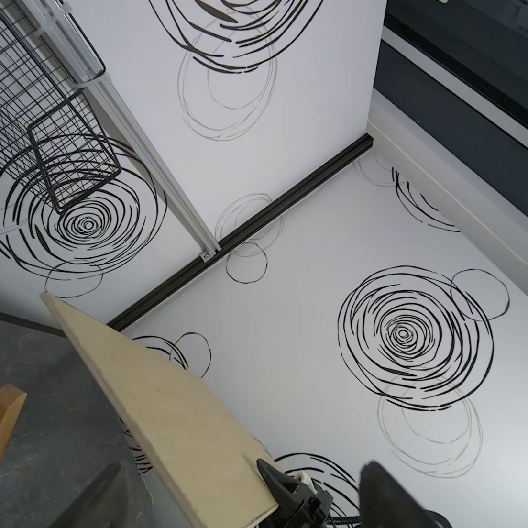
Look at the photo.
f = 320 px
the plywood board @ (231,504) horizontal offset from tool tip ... left by 13 mm
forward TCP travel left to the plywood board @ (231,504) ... 115 mm
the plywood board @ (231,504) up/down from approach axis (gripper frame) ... down by 205 mm
